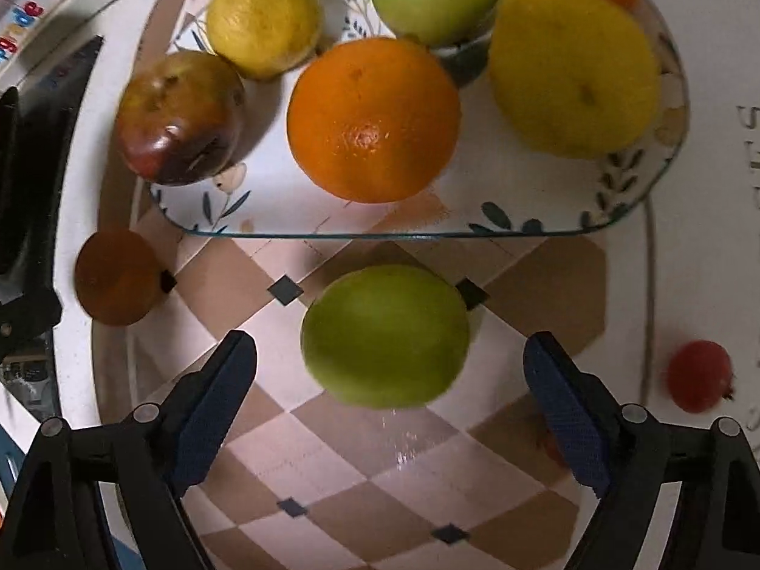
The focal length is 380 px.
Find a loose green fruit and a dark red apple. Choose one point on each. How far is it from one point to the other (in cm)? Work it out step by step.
Loose green fruit: pixel (386, 337), depth ≈ 10.8 cm
Dark red apple: pixel (179, 118), depth ≈ 12.9 cm
Difference in the image plane ≈ 11.3 cm
Depth difference = 12.9 - 10.8 = 2.1 cm
Distance = sqrt(difference in the image plane^2 + depth difference^2) = sqrt(11.3^2 + 2.1^2) = 11.5 cm
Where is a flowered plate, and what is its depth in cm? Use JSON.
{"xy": [392, 228], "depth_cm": 13.5}
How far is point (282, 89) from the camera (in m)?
0.179
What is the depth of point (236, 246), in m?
0.181
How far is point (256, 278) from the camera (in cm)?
17.6
